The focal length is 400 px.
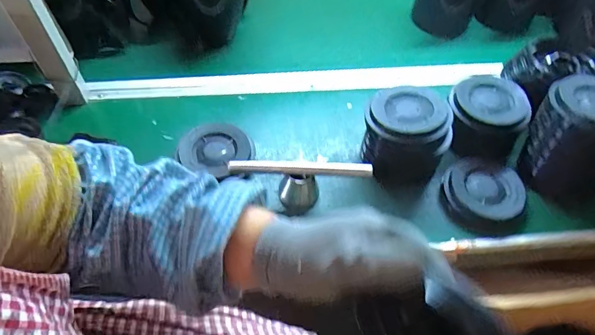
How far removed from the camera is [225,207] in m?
0.30

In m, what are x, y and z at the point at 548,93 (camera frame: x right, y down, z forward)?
(0.370, -0.110, 0.587)

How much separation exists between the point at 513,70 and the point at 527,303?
404 millimetres

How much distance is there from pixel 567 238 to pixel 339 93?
1.397 ft

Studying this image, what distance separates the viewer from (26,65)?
0.64m

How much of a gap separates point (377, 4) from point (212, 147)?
0.70 m

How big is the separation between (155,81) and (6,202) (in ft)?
1.64

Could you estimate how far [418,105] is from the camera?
58.0cm

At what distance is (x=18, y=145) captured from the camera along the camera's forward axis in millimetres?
296

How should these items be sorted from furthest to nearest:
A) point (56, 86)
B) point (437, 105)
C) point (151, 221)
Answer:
point (56, 86)
point (437, 105)
point (151, 221)

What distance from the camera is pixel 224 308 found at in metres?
0.44

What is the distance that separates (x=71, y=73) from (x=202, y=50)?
348 mm

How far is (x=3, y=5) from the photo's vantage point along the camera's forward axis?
0.54 m

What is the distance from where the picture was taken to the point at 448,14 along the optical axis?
888 mm

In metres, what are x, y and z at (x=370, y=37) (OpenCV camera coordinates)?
(0.208, -0.368, 1.128)

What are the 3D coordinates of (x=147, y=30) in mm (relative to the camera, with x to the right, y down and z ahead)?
(-295, -270, 783)

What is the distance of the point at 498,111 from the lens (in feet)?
2.01

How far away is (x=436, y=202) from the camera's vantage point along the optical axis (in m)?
0.62

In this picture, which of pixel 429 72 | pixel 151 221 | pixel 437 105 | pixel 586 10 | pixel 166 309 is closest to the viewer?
pixel 151 221

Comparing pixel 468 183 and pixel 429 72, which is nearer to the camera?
pixel 468 183

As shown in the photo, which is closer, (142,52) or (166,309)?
(166,309)

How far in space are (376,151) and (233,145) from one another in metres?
0.23

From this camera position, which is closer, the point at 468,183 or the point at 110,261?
the point at 110,261
